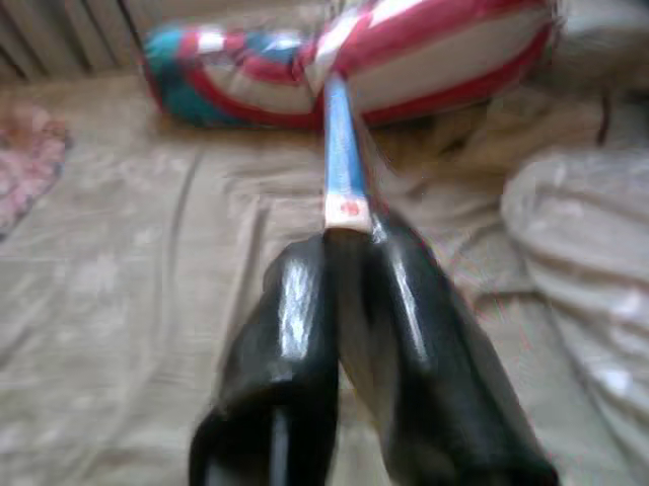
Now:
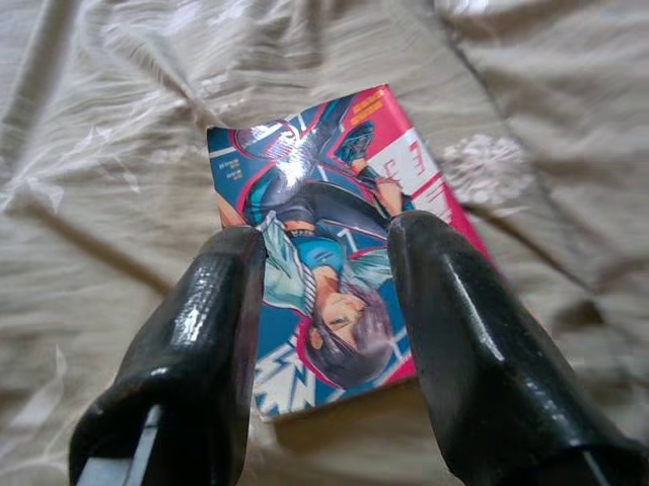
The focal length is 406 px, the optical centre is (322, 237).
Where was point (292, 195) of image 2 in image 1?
out of view
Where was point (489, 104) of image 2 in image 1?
[623, 464]
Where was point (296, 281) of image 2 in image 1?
out of view
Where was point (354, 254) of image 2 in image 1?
out of view
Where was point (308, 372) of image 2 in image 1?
out of view
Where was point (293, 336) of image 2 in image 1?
out of view
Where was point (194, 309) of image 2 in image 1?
on the gripper
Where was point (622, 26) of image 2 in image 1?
out of view
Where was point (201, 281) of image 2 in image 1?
on the gripper
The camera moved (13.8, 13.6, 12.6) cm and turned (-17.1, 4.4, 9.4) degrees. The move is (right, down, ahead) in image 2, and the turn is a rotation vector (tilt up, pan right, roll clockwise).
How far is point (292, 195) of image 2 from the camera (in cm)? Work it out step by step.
In image 1: out of view, so can't triangulate
Estimated depth ≈ 27.2 cm
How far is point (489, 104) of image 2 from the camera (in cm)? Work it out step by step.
In image 1: (623, 464)
Lens distortion: small
With the camera's turn undone = (623, 464) rotated by (17.1, -4.4, -9.4) degrees = (572, 277)
Parallax in y = 277 - 104 = 173 px
Pixels from centre = 277 - 237 = 40 px
Depth = (focal length * move down - pixels from centre * move ahead) / parallax = (406 * 13.6 - 40 * 12.6) / 173 = (5521.6 - 504) / 173 = 5017.6 / 173 = 29.0 cm
